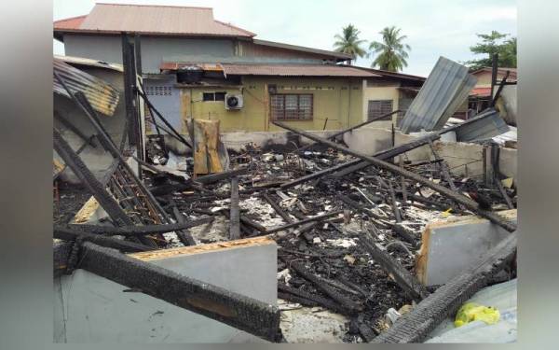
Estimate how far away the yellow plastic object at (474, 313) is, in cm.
260.9
